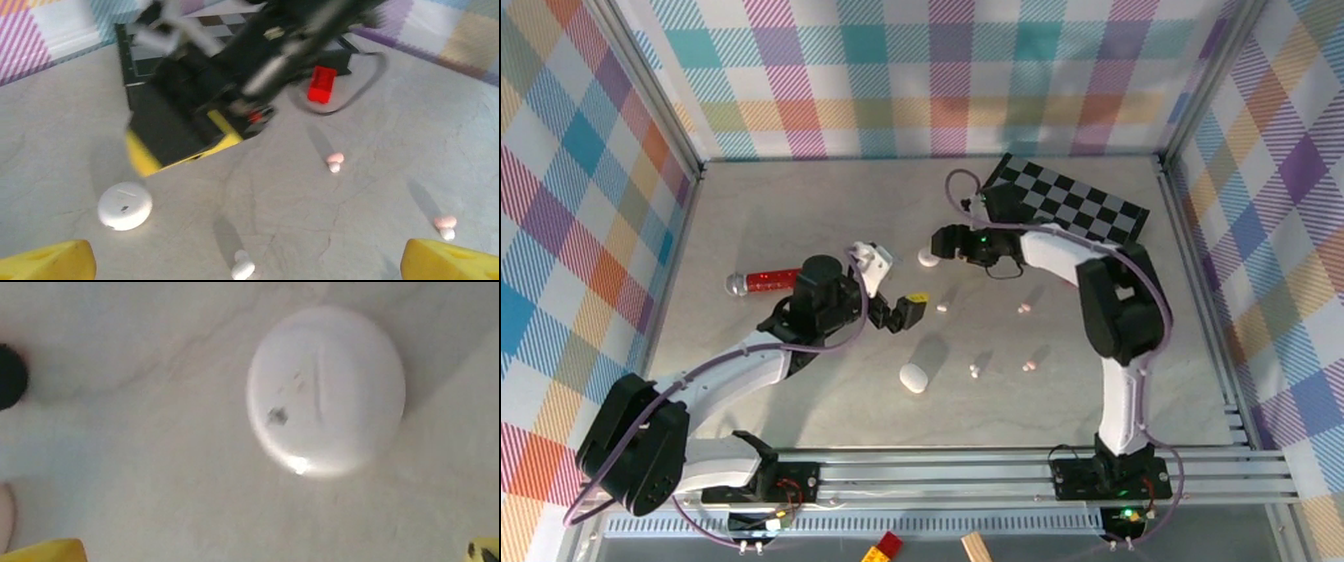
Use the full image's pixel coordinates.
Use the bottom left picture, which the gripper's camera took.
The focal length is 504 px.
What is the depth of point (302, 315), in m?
0.15
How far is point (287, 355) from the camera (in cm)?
14.7
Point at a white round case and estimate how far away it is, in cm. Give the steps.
Location: (327, 390)
Edges: (326, 306), (326, 476)
Apparent size = 476 - 306 = 170 px
Physical size ≈ 4.9 cm
Depth = focal length × physical size / apparent size = 504 × 4.9 / 170 = 14.5 cm
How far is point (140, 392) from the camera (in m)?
0.22
